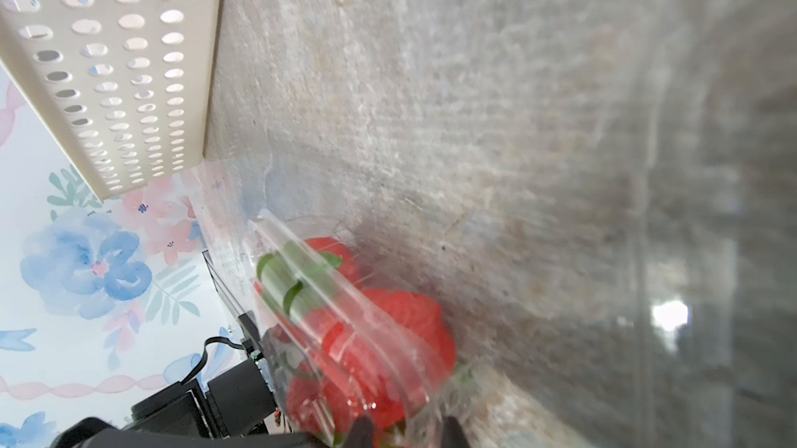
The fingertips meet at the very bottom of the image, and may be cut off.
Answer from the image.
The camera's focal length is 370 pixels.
Prompt: what in-plane offset gets the end effector aligned with the white perforated basket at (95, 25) in the wrist cam view
[inches] Number only. Count right and up as positive.
Response: (-5.0, 3.5)

Prompt: What is the projected distance from the fingertips to the white perforated basket along the approach direction (inches)? Number only.
Response: 4.0

